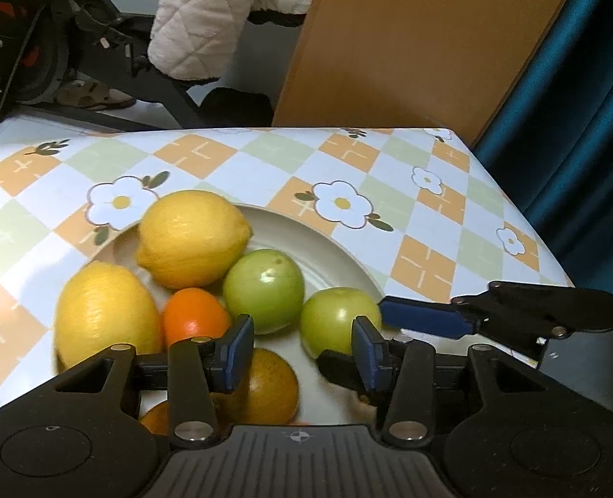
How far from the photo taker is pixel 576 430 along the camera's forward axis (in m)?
0.05

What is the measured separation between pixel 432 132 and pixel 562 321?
1.295 feet

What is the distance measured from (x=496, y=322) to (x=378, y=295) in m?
0.08

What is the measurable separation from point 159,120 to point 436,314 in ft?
3.69

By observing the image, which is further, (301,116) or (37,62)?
(37,62)

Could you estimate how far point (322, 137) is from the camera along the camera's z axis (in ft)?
1.23

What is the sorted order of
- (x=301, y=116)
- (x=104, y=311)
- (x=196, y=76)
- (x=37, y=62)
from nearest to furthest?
(x=104, y=311), (x=301, y=116), (x=196, y=76), (x=37, y=62)

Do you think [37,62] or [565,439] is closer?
[565,439]

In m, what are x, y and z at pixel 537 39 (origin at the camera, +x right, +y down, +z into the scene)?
(0.328, -0.291, 0.373)

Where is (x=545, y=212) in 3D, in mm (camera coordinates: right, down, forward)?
(362, -53, 463)

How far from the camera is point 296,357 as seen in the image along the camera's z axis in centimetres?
21.2

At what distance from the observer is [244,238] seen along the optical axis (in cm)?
20.3

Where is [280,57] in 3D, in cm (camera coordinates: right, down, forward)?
(-8.0, -60.3, 103.4)

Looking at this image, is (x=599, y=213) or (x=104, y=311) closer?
(x=104, y=311)

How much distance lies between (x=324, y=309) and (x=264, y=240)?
0.248 ft

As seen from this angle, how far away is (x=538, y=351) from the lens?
5.50 inches

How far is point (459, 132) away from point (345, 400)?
468 millimetres

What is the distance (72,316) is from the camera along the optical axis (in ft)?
0.44

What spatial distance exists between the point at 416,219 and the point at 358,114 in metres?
0.26

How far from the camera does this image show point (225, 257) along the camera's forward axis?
0.19m

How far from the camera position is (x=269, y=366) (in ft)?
0.51

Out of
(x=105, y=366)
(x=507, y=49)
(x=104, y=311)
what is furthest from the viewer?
(x=507, y=49)

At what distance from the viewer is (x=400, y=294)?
27.0 centimetres
